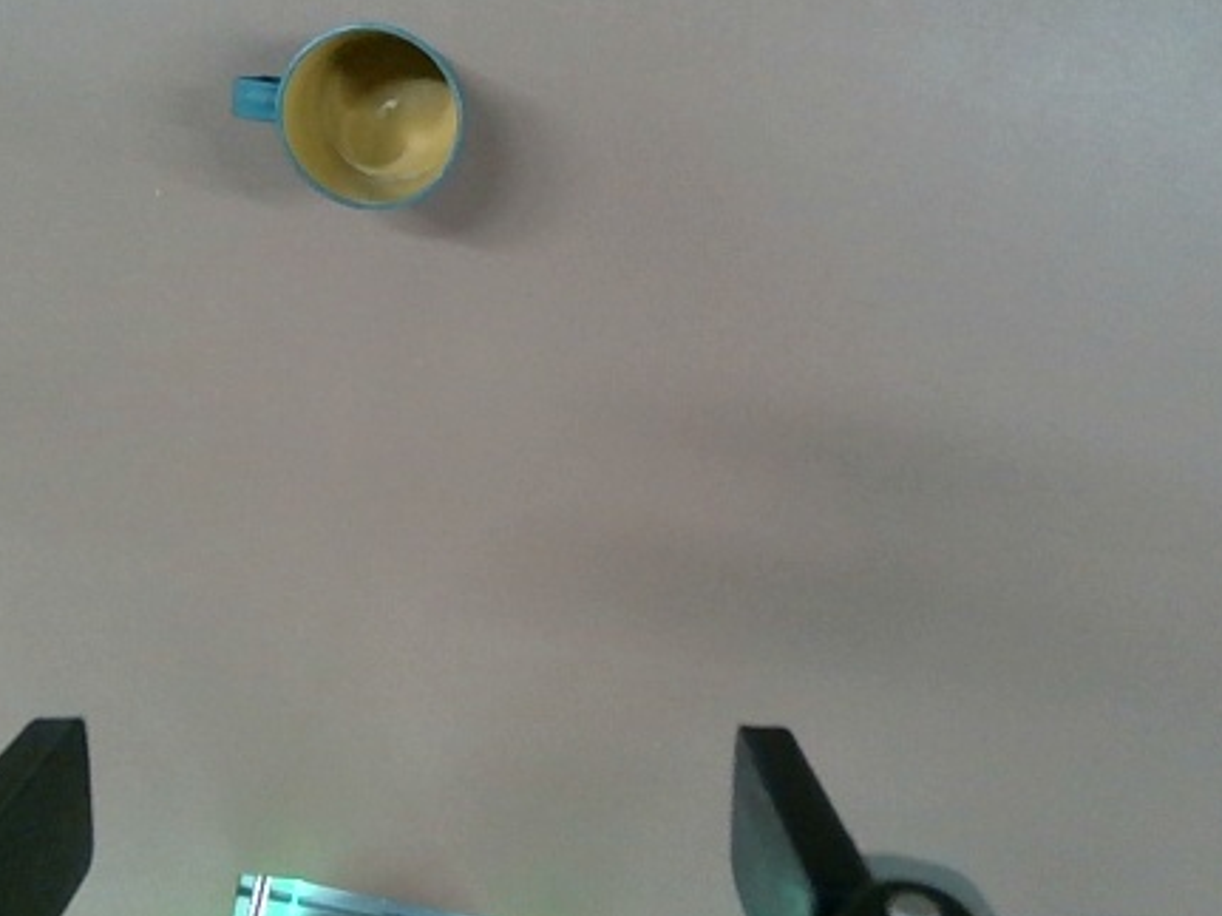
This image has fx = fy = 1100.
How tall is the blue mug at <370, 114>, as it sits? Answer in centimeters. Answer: 6.9
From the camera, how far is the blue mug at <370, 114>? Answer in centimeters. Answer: 57.5
